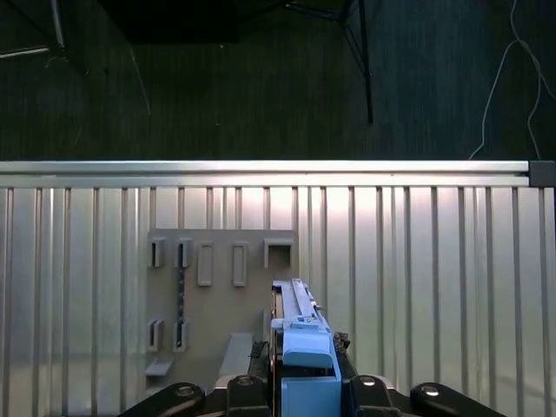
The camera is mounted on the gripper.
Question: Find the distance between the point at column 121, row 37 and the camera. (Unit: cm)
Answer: 131.2 centimeters

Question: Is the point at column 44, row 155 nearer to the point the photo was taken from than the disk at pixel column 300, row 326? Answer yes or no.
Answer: No

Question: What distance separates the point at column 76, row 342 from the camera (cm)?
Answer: 46.9 centimeters

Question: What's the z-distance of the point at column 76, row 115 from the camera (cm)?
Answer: 130.3 centimeters

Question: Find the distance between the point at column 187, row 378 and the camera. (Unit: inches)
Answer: 18.3 inches

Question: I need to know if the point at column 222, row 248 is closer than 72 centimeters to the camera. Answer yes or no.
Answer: Yes

